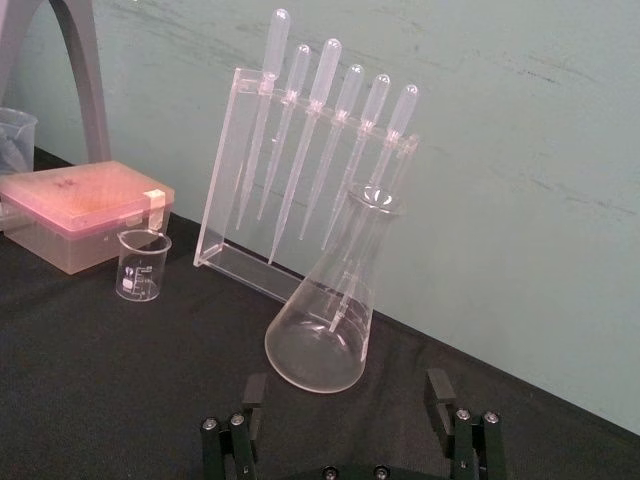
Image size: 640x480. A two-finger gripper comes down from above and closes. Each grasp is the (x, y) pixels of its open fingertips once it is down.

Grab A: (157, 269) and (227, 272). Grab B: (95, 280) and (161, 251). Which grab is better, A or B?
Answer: B

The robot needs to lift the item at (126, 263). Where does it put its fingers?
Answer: [[100, 267], [179, 274]]

